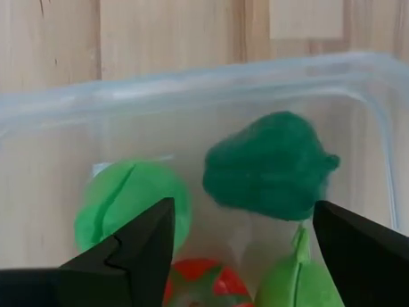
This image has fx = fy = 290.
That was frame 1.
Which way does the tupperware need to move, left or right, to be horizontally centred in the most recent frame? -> Right
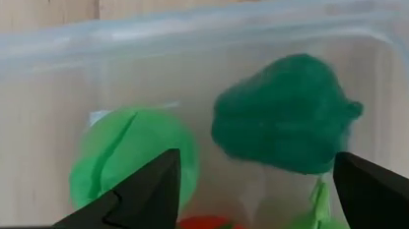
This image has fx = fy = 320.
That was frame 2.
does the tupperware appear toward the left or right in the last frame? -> Left
